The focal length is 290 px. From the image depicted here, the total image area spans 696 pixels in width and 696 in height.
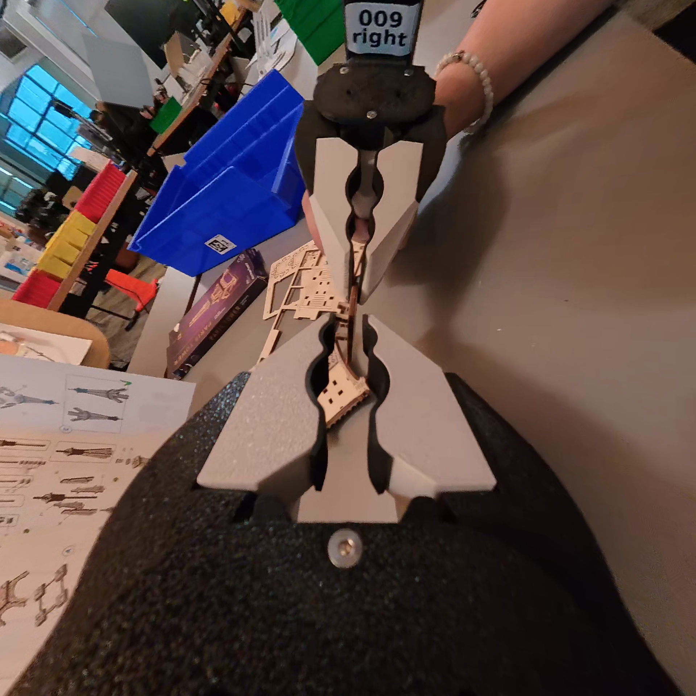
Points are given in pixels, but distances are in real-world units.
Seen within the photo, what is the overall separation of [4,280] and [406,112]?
3468 millimetres

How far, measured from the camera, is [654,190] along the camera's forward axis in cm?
16.9

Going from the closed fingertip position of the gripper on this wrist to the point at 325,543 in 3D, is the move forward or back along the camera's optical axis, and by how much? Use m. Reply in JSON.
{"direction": "back", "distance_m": 0.102}

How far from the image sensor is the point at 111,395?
29.3cm

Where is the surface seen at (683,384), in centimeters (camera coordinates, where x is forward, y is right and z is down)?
(13.1, 15.0, 1.6)

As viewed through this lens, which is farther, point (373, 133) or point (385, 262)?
point (373, 133)

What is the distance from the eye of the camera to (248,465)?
0.221 ft

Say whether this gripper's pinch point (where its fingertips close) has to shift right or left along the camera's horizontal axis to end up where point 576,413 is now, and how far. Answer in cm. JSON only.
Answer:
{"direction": "right", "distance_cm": 11.6}

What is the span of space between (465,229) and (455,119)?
10.1 cm

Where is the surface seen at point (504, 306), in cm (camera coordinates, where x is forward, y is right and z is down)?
(19.2, 10.2, -2.7)

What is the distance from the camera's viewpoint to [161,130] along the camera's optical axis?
2.607 meters

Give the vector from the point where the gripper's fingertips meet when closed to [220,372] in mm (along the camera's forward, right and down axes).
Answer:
(204, -156, 44)

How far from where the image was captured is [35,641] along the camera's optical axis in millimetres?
236

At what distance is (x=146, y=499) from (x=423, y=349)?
0.182 meters

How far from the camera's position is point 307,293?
0.316 meters

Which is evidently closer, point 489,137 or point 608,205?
point 608,205

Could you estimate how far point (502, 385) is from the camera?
173mm

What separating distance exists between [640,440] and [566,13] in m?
0.319

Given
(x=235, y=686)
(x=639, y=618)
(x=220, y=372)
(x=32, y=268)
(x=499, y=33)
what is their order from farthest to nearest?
(x=32, y=268)
(x=220, y=372)
(x=499, y=33)
(x=639, y=618)
(x=235, y=686)

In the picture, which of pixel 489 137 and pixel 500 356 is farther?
pixel 489 137

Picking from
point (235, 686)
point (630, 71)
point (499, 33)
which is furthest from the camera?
point (499, 33)

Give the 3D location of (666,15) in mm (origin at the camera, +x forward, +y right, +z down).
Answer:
(218, 238, -249)

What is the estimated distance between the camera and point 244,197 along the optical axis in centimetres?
36.0

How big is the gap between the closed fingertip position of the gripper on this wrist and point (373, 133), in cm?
12.3

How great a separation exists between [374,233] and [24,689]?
168mm

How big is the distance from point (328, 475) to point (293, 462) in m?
0.160

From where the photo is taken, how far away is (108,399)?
0.294 m
